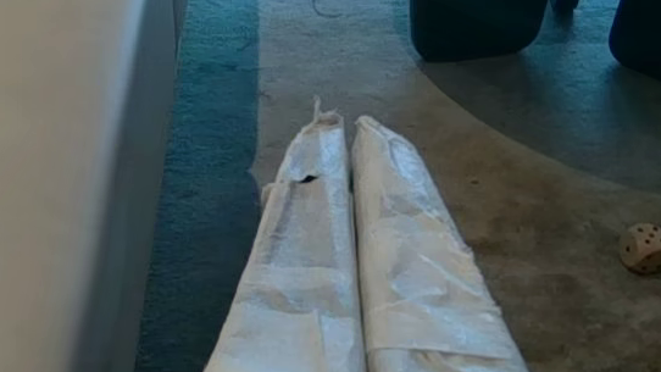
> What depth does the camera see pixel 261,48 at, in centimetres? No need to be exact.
150 centimetres
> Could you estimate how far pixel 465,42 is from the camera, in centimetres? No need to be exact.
147 centimetres
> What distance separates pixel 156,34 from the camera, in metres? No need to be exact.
0.81 metres
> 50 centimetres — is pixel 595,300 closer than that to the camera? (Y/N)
N
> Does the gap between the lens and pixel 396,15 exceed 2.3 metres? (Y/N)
N
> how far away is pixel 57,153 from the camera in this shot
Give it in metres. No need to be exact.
0.54 metres
